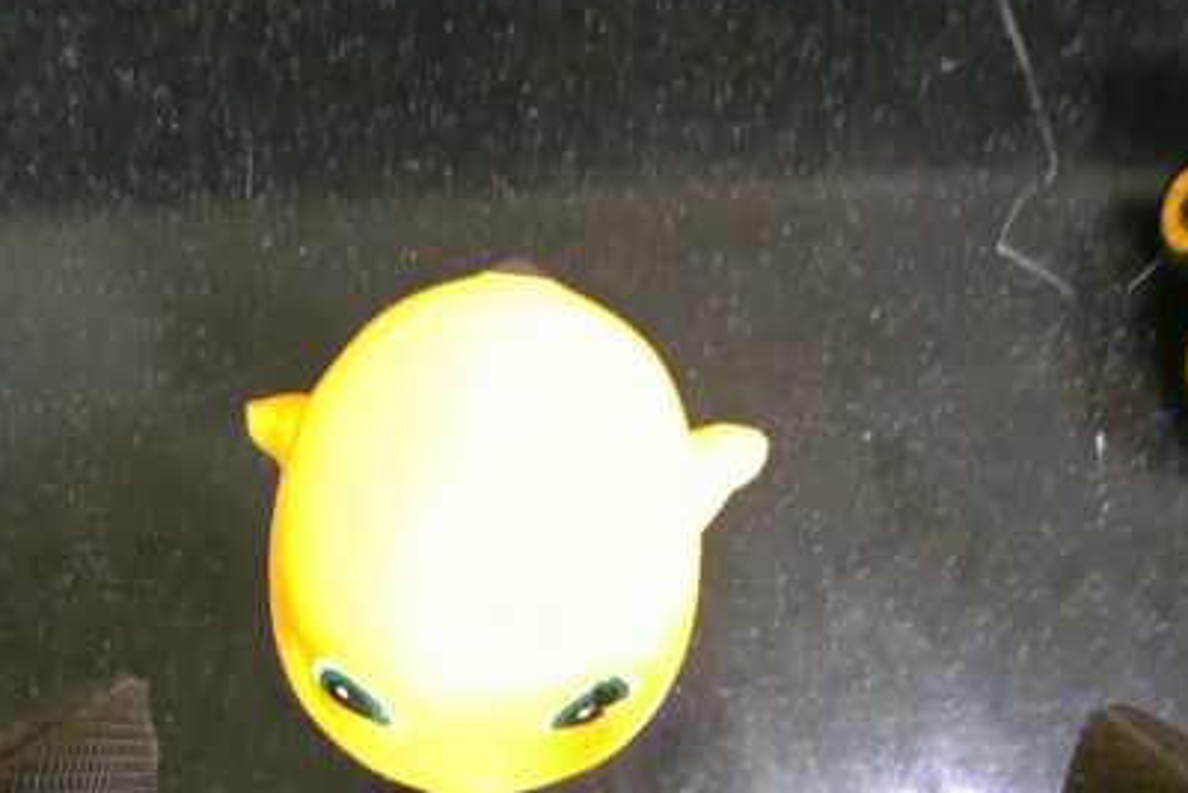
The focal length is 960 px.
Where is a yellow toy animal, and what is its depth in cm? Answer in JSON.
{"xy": [503, 494], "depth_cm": 11.2}
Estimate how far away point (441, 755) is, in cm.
11.6
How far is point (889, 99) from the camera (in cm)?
28.4
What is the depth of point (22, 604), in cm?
23.6
